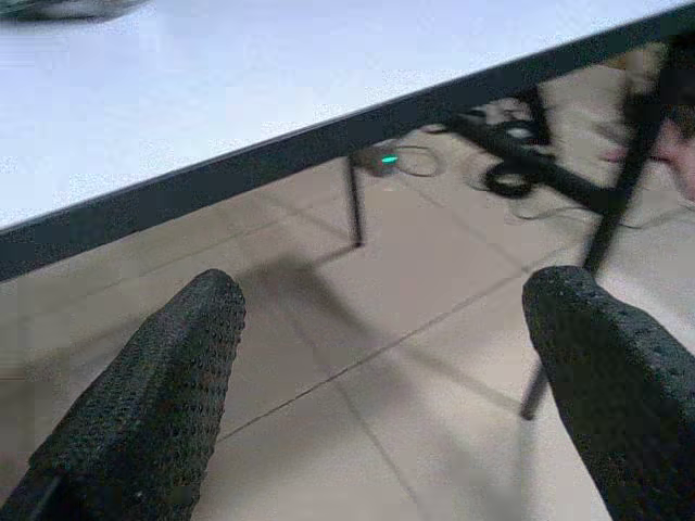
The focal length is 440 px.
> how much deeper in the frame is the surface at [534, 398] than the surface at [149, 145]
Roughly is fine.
60 centimeters
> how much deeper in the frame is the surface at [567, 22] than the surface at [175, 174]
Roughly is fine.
9 centimeters
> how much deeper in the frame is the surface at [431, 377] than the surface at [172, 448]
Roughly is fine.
83 centimeters
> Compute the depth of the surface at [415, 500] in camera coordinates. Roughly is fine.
75 centimeters
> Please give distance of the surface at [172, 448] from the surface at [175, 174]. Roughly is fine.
14 centimeters
